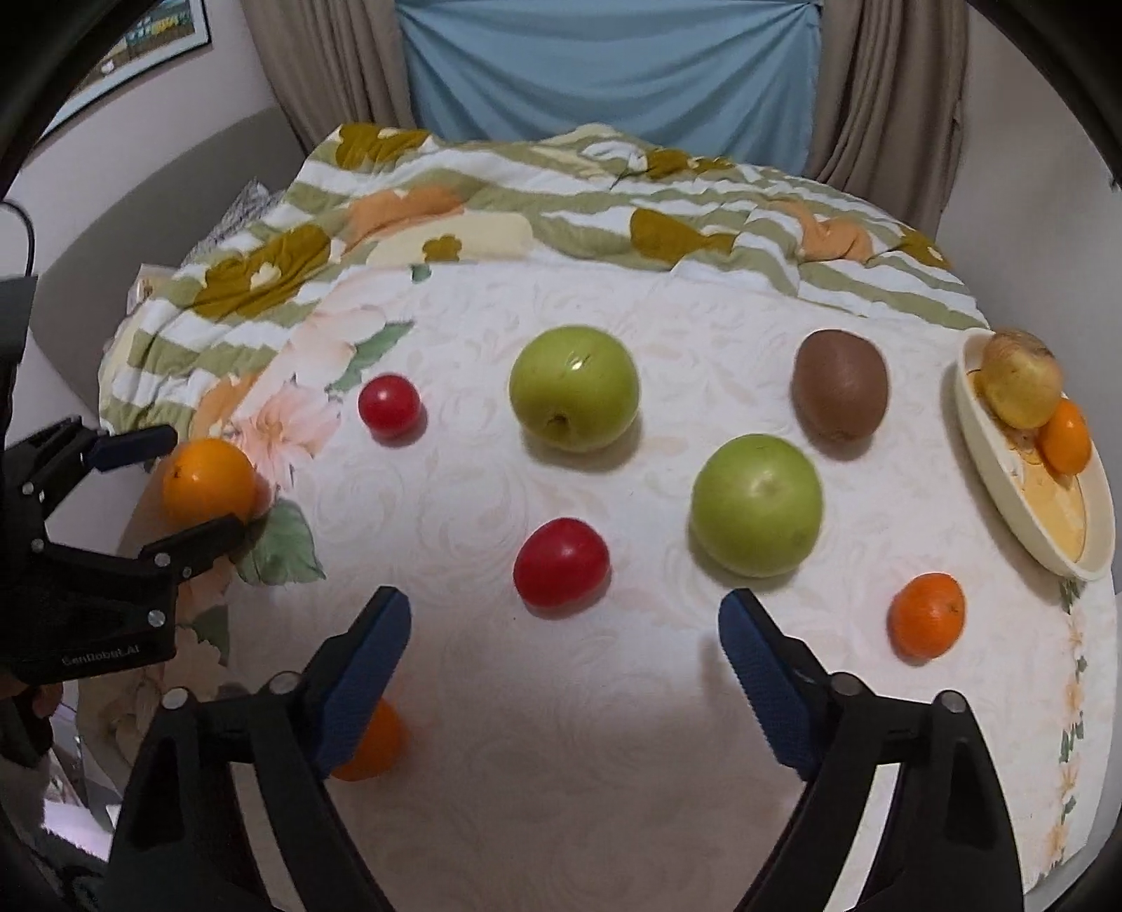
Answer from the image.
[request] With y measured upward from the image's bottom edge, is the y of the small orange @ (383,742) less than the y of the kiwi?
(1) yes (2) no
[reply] 1
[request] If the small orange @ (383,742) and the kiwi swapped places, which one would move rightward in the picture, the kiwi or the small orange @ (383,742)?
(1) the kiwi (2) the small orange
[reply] 2
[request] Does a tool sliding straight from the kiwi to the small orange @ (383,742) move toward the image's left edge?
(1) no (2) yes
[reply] 2
